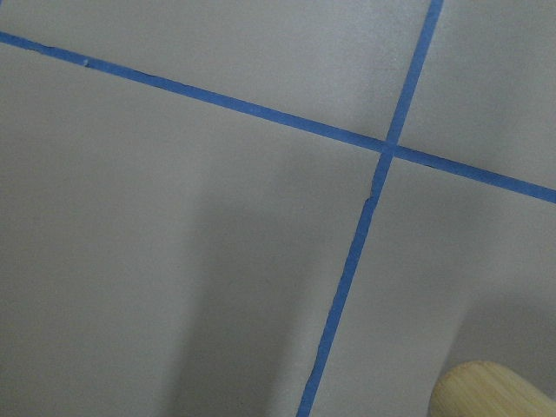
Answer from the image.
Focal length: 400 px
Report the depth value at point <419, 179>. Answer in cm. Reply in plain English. The distance between the lens and point <419, 179> is 33.1 cm.
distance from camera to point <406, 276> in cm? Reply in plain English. From the lens, point <406, 276> is about 32.8 cm away.
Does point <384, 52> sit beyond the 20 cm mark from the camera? yep
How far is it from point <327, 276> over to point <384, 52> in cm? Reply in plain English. In the real scene, point <327, 276> and point <384, 52> are separated by 19.5 cm, point to point.
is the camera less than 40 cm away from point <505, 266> yep
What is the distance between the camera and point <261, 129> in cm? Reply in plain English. Point <261, 129> has a depth from the camera of 35.0 cm.
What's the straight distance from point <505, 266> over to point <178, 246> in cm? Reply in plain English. The distance of point <505, 266> from point <178, 246> is about 27.1 cm.
